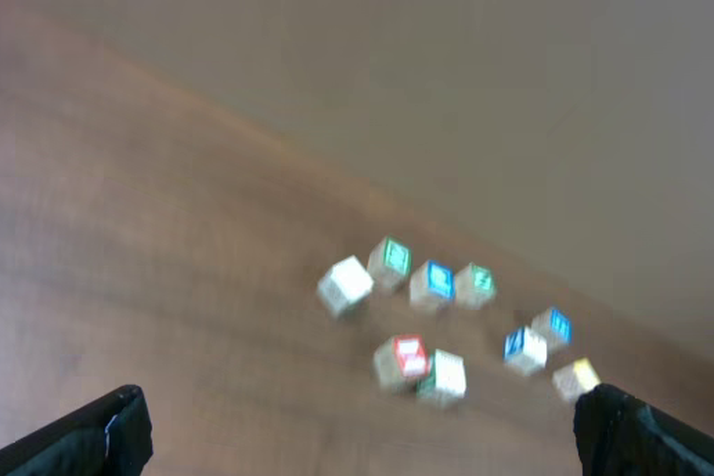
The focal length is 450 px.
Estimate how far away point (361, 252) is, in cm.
44.5
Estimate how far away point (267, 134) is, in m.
0.472
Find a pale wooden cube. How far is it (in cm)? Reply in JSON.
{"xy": [389, 263], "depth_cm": 41.4}
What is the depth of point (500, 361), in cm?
46.0
